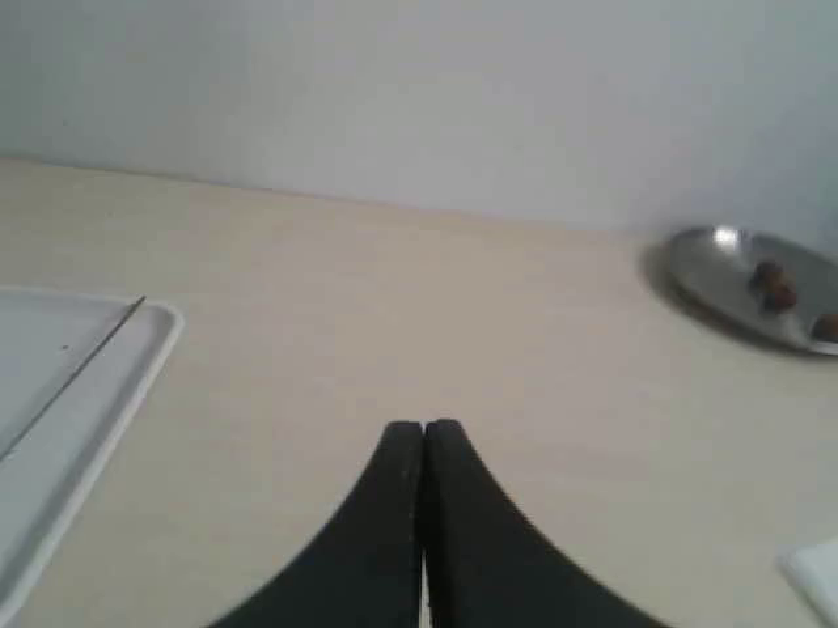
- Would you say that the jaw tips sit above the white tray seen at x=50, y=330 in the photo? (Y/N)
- N.
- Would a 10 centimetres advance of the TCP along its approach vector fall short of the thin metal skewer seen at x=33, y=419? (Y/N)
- Y
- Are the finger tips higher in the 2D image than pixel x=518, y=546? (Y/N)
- Y.
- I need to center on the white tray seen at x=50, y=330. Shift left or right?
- Left.
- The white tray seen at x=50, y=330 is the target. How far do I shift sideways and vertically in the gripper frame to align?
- Move 24.1 centimetres left and 10.3 centimetres down.
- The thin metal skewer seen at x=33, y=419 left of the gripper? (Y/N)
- Y
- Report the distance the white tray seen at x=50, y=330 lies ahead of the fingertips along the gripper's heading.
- Around 29.6 centimetres forward.
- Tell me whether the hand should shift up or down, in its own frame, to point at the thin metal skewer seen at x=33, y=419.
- Move down.
